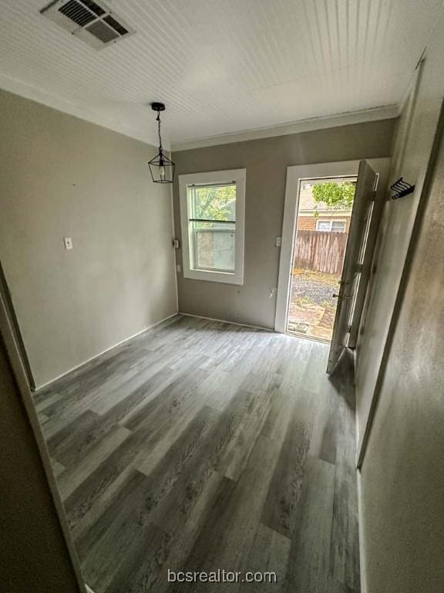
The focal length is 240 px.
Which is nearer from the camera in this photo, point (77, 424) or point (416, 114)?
point (416, 114)

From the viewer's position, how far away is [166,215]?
338 centimetres

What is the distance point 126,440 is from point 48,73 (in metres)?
2.64

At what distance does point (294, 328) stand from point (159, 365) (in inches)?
80.2

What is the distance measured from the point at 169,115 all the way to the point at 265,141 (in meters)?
1.09

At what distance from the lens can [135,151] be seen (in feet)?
9.05

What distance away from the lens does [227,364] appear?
254 cm

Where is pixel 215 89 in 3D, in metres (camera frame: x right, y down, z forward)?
(-0.05, -1.65, 1.88)

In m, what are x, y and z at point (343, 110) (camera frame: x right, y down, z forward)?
(1.15, -1.77, 2.24)

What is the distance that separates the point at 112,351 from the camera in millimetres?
2770

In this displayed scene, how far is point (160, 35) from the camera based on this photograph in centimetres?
132

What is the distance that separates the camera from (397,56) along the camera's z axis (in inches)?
58.1

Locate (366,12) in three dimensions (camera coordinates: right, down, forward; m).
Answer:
(0.72, -1.40, 1.17)

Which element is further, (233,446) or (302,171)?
(302,171)

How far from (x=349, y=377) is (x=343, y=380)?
101 mm

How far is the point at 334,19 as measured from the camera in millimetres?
1209

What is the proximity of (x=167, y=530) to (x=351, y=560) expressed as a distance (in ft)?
2.83

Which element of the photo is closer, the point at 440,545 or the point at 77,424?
the point at 440,545

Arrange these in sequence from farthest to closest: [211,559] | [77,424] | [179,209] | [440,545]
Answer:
[179,209] → [77,424] → [211,559] → [440,545]

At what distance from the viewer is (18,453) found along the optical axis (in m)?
0.61

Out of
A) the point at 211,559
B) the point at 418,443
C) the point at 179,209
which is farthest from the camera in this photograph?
the point at 179,209

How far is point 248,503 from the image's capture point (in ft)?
4.19

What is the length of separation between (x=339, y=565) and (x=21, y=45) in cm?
320
